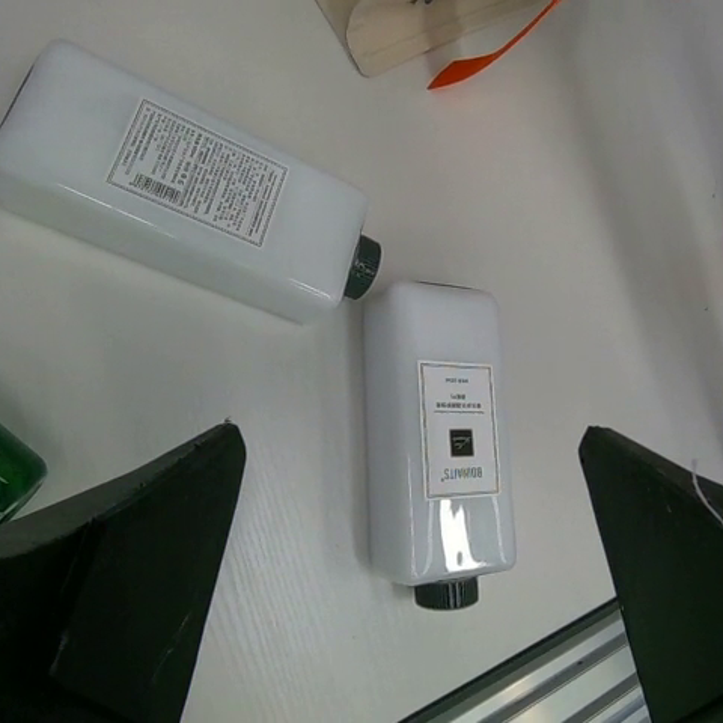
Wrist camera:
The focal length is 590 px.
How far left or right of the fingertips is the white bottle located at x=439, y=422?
right: 0.4 inches
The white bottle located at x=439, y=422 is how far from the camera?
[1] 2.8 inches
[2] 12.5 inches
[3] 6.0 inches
[2]
